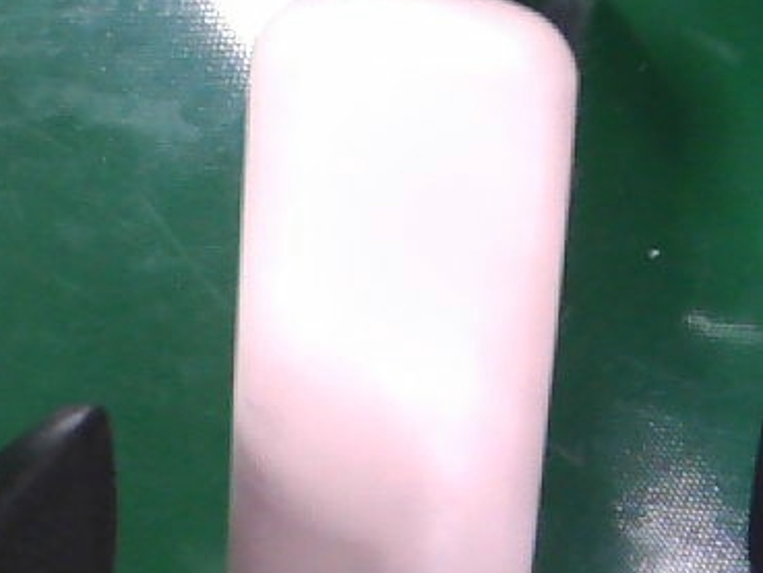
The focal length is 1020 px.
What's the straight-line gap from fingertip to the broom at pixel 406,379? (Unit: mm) 13mm
